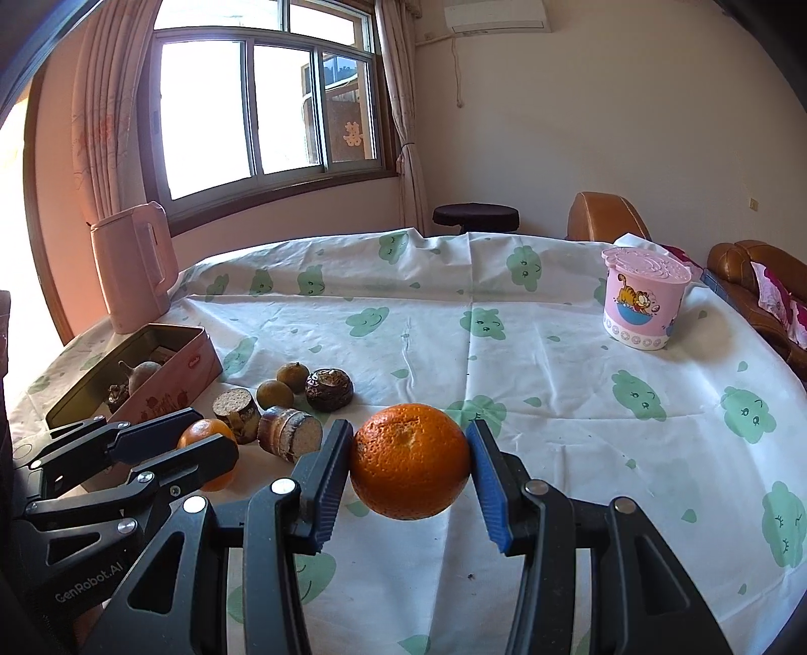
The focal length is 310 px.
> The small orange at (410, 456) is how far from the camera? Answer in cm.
9.7 cm
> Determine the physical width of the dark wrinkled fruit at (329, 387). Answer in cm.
3.6 cm
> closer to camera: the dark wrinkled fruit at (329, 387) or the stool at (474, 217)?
The dark wrinkled fruit
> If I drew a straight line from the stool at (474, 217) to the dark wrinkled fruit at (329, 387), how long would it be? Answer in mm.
1896 mm
